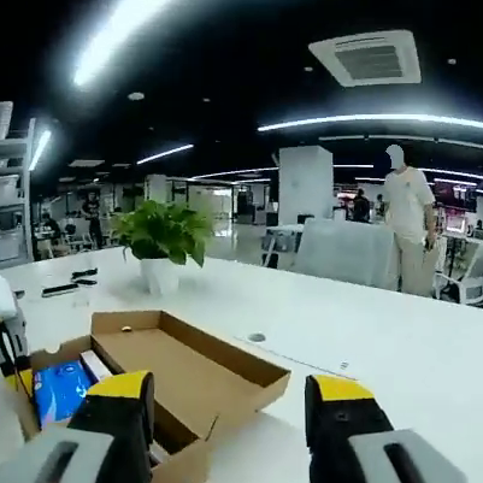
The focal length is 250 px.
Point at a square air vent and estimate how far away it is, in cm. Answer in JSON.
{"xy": [354, 66], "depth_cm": 162.2}
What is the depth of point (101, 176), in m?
5.13
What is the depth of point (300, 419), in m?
0.31
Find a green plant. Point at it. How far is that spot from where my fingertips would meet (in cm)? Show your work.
Where the fingertips would meet: pixel (241, 366), depth ≈ 12.8 cm
Green plant: pixel (170, 231), depth ≈ 82.4 cm
Forward = object depth - fingertip depth = 82.4 - 12.8 = 69.6 cm
Right of the fingertips ≈ -17.8 cm
Down from the fingertips ≈ -15.9 cm
Total distance = √(forward² + right² + down²) = √(69.6² + (-17.8)² + (-15.9)²) = 73.6 cm
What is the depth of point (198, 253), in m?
0.88
